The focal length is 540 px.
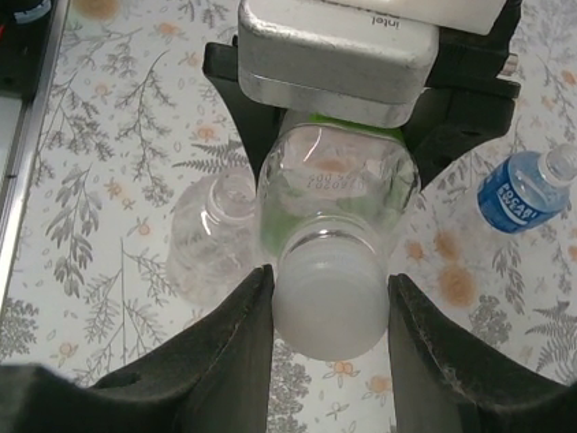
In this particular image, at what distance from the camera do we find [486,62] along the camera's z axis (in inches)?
4.47

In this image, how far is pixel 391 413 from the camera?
445mm

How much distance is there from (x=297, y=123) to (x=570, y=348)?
1.514 feet

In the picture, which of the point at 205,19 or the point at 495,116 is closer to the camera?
the point at 495,116

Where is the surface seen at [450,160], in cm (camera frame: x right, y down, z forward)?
(6.3, -2.2, 20.3)

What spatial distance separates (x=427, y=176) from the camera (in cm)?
21.8

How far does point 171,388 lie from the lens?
0.072 m

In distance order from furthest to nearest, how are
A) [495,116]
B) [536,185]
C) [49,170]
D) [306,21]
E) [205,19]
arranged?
[205,19] > [49,170] > [536,185] > [495,116] > [306,21]

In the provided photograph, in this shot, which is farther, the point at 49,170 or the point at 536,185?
the point at 49,170

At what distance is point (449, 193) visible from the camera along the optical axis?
1.797ft

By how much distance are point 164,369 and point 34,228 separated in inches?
15.36

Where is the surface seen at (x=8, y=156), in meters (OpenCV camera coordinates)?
(-0.222, -0.048, 0.450)

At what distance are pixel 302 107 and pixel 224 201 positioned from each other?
0.199 m

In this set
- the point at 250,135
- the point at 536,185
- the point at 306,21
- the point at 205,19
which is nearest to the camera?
the point at 306,21

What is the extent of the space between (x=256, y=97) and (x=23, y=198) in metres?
0.371

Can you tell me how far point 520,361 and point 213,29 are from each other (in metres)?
0.444

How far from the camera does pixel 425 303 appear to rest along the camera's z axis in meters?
0.115

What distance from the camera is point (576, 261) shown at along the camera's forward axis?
1.832ft

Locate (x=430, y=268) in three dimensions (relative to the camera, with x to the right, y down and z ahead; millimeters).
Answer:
(136, 50, 508)

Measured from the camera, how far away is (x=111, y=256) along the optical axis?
437 mm

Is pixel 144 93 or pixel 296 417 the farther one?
pixel 144 93

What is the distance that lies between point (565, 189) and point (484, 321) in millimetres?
155

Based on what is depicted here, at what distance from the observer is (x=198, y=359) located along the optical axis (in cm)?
8.7
